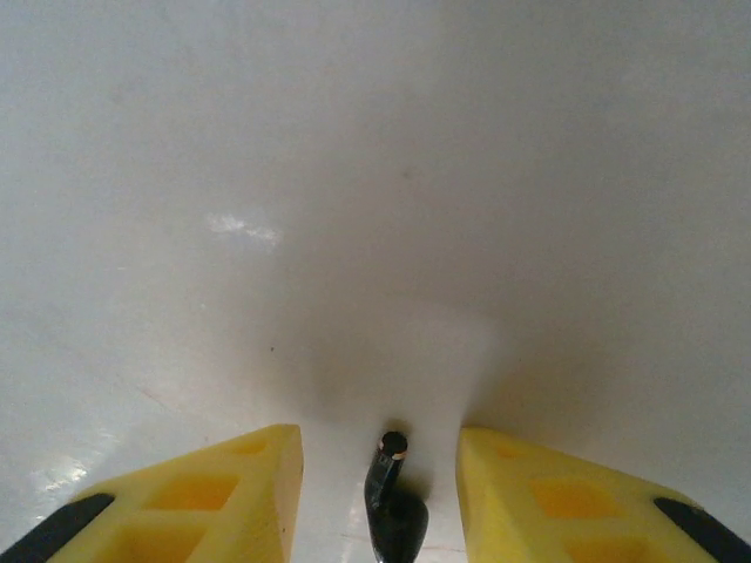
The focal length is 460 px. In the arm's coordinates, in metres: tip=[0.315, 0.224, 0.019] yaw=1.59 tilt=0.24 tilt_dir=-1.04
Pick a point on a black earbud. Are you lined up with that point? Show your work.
Black earbud: at (396, 514)
Going straight down, the gripper lands at: (379, 446)
Error right in the image ≈ 0.005 m
Error up in the image ≈ -0.016 m
Image right, in the arm's axes = (cos(yaw), sin(yaw)) = (cos(1.59), sin(1.59)) = (-0.019, 1.000)
Image up, in the arm's axes = (-sin(yaw), cos(yaw)) = (-1.000, -0.019)
Move = error right · image right + error up · image up = 0.005 · (-0.019, 1.000) + (-0.016) · (-1.000, -0.019) = (0.016, 0.005) m
New position = tip + move = (0.315, 0.224) + (0.016, 0.005) = (0.331, 0.229) m
Length of the move = √(0.016² + 0.005²) = 0.017 m
Lined up (within 0.02 m)? 0.017 < 0.02, so yes
